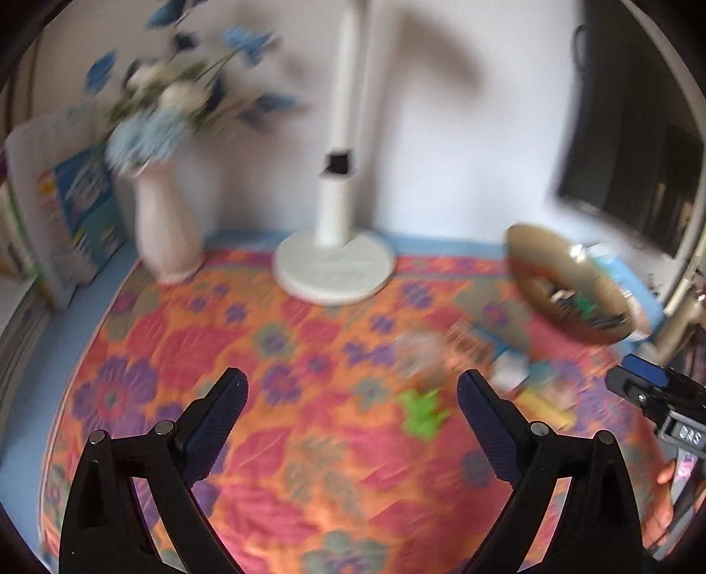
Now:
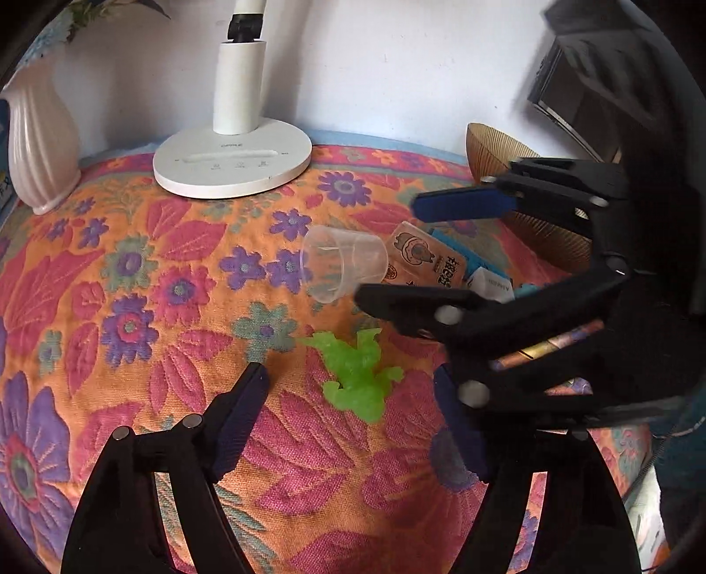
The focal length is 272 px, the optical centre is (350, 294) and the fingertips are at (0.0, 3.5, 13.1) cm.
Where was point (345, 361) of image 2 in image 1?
[415, 408]
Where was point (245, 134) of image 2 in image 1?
[342, 248]
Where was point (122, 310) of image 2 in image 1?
[276, 372]
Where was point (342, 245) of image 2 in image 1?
[418, 343]
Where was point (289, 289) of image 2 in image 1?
[384, 368]
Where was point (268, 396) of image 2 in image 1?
[371, 427]
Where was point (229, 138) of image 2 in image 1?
[331, 252]
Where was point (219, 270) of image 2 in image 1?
[340, 354]
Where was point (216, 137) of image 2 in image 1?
[321, 251]
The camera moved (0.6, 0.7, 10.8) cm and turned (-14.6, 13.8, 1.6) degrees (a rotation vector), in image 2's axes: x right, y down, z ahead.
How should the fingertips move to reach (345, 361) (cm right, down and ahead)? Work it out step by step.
Match in image 1: (415, 408)
Lens distortion: too large to triangulate
Depth by eye ≈ 12.8 cm
Right of the camera = (x − centre x) × depth ÷ focal length = (345 − 350) × 12.8 ÷ 272 = -0.2 cm
Down from the camera = (y − centre y) × depth ÷ focal length = (361 − 294) × 12.8 ÷ 272 = 3.2 cm
Offset = (right, down, depth) − fingertips = (-0.2, 3.2, 12.8) − (0.0, 3.5, 13.1) = (-0.2, -0.3, -0.3) cm
Between the fingers? yes
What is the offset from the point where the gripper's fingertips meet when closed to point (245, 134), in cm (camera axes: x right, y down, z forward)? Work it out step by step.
Match in image 1: (342, 248)
Lens distortion: too large to triangulate
Depth by eye ≈ 22.5 cm
Right of the camera ≈ -10.5 cm
Down from the camera ≈ -16.1 cm
Offset = (right, down, depth) − fingertips = (-10.5, -16.1, 22.5) − (0.0, 3.5, 13.1) = (-10.5, -19.6, 9.4) cm
Between the fingers? no
